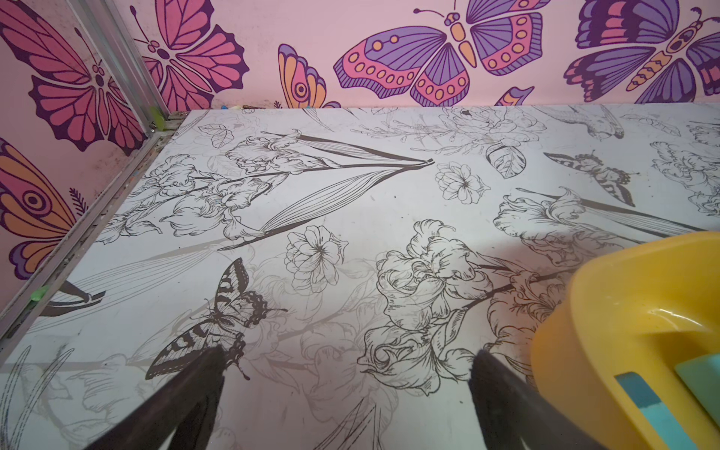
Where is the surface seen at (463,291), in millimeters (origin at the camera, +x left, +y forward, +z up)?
(-87, 200, -52)

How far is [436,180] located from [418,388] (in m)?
0.194

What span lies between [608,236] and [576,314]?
0.548 feet

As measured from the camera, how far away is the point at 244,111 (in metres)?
0.388

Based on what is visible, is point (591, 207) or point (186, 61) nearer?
point (591, 207)

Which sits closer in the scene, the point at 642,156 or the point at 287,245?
the point at 287,245

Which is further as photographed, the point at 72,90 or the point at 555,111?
the point at 555,111

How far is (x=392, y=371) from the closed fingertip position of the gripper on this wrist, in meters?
0.088

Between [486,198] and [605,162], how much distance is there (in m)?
0.170

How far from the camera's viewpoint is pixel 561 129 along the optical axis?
1.128ft

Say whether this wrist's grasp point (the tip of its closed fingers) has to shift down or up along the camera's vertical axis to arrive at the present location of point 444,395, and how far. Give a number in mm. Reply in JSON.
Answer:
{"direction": "down", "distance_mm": 52}

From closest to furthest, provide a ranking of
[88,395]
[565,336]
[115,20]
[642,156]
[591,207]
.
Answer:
[565,336] < [88,395] < [591,207] < [642,156] < [115,20]

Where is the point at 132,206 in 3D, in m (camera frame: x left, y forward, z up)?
(0.236, 0.268, 0.015)

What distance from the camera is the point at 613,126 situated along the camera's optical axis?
34.7 centimetres

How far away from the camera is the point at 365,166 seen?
0.989 feet

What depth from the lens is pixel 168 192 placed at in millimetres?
280

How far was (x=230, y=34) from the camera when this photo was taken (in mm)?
361

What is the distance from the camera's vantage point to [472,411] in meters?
0.153

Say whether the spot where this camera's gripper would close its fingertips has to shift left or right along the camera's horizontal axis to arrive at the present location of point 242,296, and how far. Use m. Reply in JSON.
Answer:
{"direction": "left", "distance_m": 0.089}

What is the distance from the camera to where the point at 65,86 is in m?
0.308

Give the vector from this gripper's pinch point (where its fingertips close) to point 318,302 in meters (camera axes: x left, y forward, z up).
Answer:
(0.027, 0.102, -0.009)

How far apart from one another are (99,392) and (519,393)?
237mm

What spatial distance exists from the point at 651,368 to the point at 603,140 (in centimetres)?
28.1

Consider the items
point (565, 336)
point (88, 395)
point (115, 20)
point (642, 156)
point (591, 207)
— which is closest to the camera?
point (565, 336)

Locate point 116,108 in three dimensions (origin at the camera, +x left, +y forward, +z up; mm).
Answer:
(356, 377, 159)

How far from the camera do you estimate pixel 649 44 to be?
0.358m

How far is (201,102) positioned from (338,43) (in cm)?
24.9
